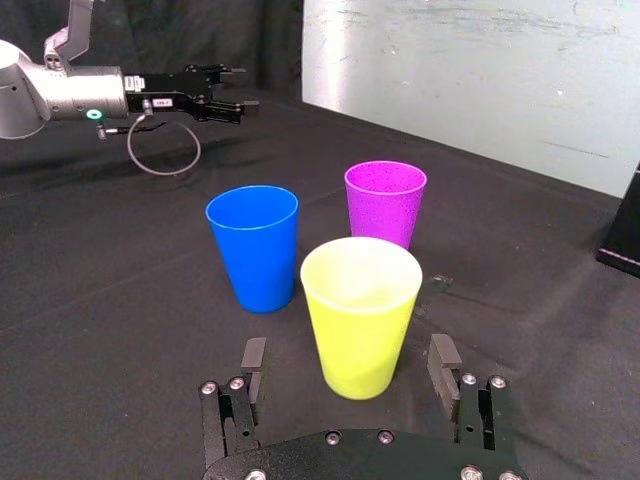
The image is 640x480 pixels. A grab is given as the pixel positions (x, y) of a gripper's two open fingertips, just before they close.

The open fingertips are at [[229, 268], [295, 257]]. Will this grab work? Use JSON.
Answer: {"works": false, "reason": "too_narrow"}

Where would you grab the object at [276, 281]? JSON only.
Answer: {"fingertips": [[198, 249], [314, 234]]}

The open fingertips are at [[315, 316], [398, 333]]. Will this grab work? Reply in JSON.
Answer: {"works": false, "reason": "too_narrow"}

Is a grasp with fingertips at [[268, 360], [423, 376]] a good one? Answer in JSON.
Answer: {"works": false, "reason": "slips"}

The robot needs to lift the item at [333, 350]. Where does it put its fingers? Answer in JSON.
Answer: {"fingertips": [[285, 306], [434, 315]]}

